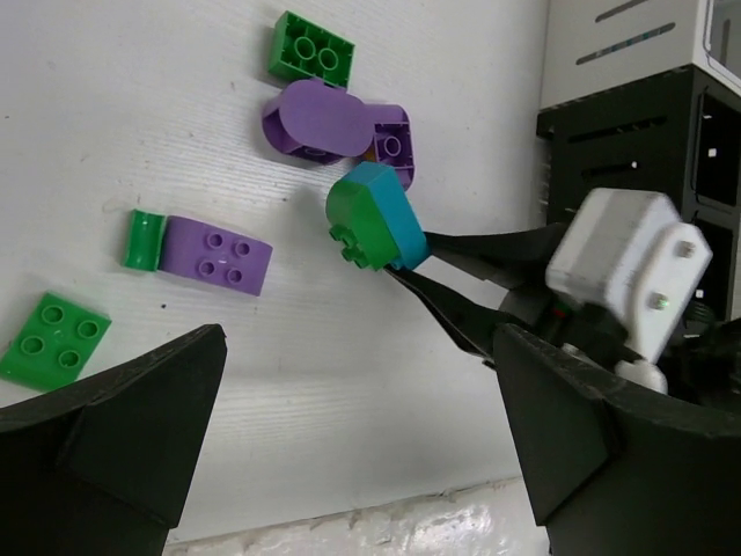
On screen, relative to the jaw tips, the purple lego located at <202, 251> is higher.
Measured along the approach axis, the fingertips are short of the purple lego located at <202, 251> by 88 mm.
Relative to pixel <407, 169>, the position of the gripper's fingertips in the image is lower.
